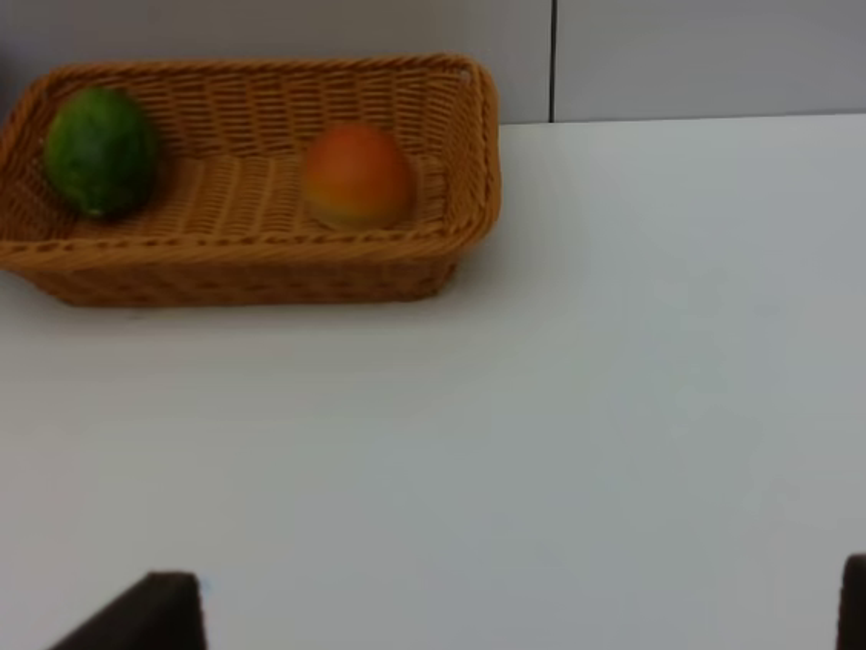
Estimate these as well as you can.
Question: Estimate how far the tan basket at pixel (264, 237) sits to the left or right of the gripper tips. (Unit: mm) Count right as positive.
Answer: -122

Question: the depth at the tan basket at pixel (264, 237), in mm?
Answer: 489

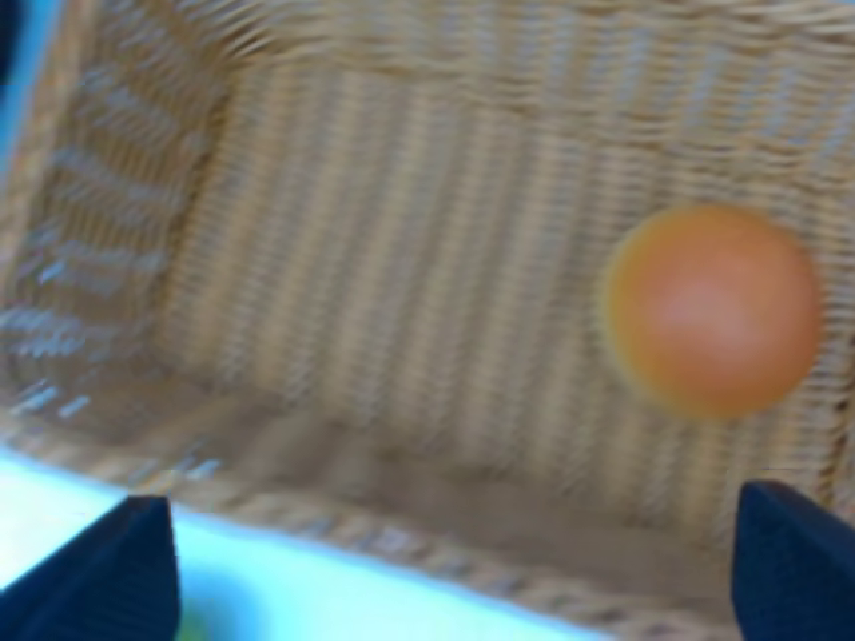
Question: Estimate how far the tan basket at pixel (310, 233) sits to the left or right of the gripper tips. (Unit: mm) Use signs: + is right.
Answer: -48

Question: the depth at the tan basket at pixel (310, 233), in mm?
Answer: 303

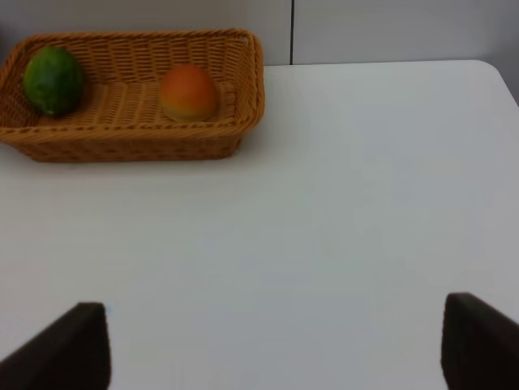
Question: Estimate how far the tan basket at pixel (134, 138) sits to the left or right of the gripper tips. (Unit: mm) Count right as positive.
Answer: -126

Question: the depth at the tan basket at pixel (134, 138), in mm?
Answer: 483

